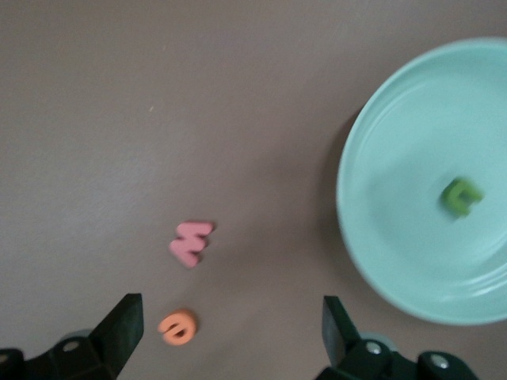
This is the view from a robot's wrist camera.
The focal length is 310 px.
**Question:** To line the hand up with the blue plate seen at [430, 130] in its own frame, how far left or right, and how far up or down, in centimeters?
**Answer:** The gripper should go 14.3 centimeters to the right and 9.7 centimeters up.

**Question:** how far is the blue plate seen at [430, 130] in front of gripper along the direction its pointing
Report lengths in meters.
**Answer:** About 0.076 meters, forward only.

